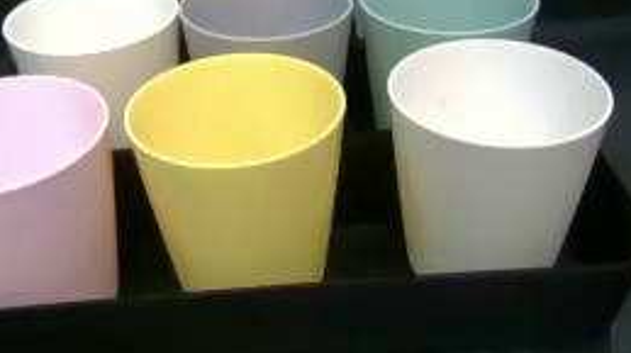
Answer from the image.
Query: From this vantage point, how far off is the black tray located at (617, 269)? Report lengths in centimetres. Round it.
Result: 26 centimetres or so.
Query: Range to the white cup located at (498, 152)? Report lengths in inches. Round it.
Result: The camera is 10 inches from the white cup located at (498, 152).
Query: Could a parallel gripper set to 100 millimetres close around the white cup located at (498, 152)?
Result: Yes.
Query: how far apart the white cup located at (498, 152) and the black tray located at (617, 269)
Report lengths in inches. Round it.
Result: That's roughly 2 inches.
